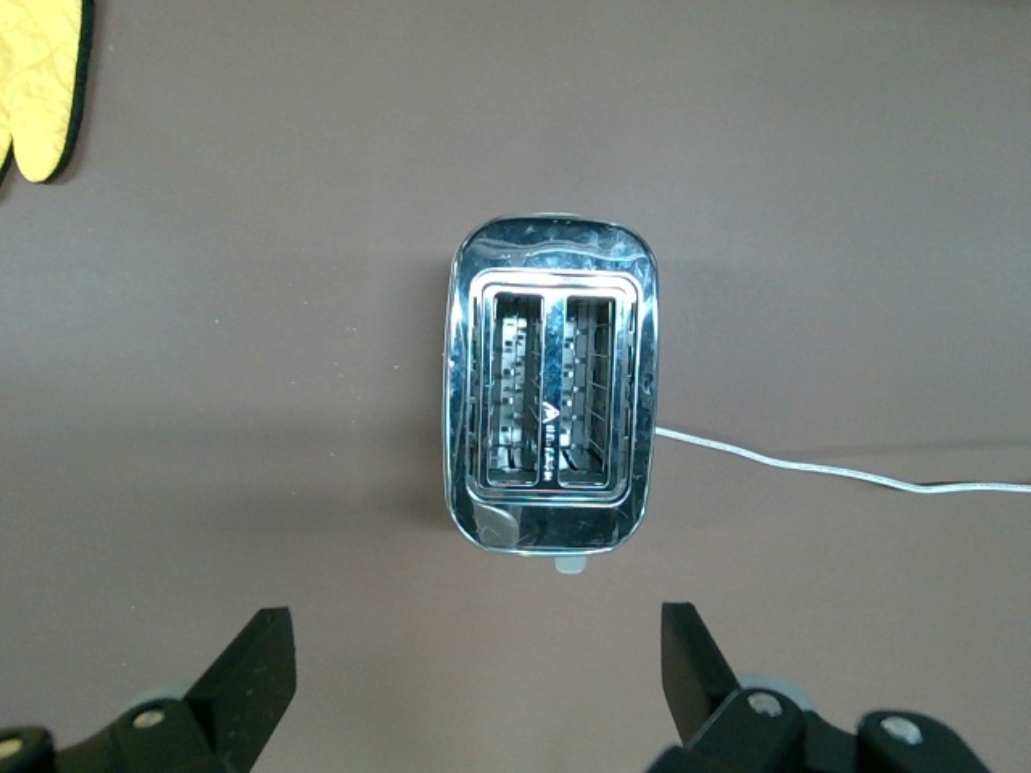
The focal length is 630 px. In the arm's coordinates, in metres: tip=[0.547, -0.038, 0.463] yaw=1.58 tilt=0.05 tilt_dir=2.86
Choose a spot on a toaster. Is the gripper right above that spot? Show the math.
Toaster: pixel (551, 405)
Going straight down, the gripper lands at: (495, 440)
Offset right in the image ~ 0.041 m
Offset up in the image ~ 0.029 m
Image right, in the arm's axes = (cos(yaw), sin(yaw)) = (cos(1.58), sin(1.58)) = (-0.009, 1.000)
Image up, in the arm's axes = (-sin(yaw), cos(yaw)) = (-1.000, -0.009)
Move = offset right * image right + offset up * image up = 0.041 * (-0.009, 1.000) + 0.029 * (-1.000, -0.009) = (-0.029, 0.041) m
Target = tip + move = (0.547, -0.038) + (-0.029, 0.041) = (0.518, 0.003) m
Distance to move = sqrt((-0.029)**2 + 0.041**2) = 0.050 m
Lined up (within 0.02 m)? 0.050 >= 0.02, so no
